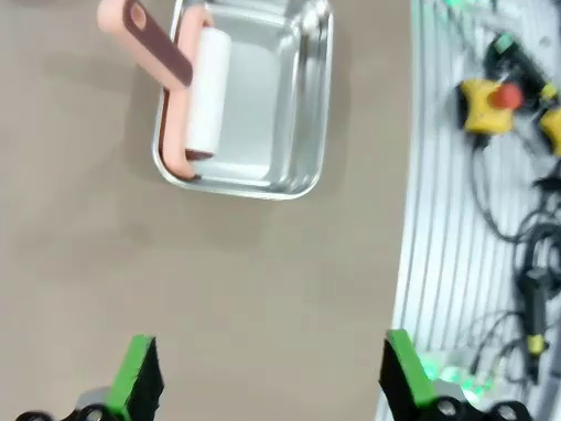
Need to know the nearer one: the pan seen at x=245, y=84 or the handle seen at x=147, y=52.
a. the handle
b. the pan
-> a
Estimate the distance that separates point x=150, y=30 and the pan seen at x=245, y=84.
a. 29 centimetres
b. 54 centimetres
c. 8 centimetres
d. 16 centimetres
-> d
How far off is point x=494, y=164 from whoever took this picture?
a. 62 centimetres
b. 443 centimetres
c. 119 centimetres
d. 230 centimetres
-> a
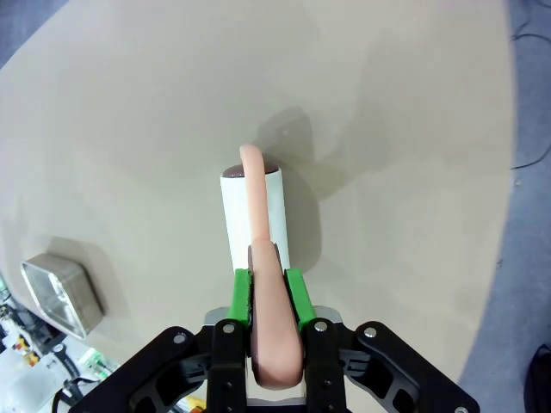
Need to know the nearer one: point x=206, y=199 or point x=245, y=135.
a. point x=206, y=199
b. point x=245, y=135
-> b
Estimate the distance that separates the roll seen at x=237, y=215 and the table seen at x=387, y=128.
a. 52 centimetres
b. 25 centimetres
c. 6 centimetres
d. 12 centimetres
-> d
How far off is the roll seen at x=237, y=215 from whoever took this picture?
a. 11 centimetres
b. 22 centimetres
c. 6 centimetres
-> b
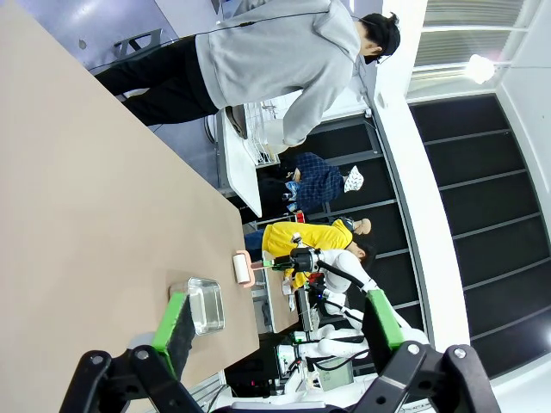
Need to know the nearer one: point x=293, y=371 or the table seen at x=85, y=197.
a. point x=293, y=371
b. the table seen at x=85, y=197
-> b
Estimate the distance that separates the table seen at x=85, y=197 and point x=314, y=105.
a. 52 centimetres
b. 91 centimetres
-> b
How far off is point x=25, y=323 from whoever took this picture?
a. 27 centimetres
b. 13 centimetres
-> a
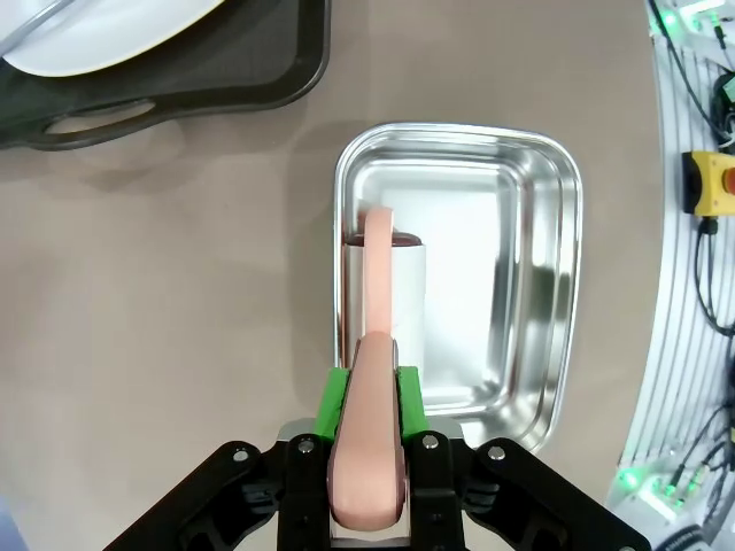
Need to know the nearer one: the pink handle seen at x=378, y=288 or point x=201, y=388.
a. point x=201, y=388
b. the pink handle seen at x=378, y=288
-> b
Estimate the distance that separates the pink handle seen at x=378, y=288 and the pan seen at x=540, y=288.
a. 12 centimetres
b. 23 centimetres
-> a
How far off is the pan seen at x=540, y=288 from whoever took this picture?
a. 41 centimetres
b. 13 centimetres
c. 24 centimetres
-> c
